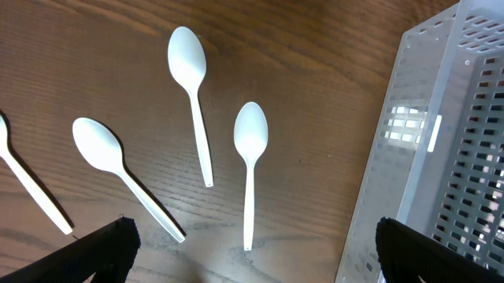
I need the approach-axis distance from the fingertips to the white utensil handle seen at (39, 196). 13.9 centimetres
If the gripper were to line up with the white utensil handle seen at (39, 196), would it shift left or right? left
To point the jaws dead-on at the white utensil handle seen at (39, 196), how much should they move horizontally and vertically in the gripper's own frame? left 22.1 centimetres and down 9.3 centimetres
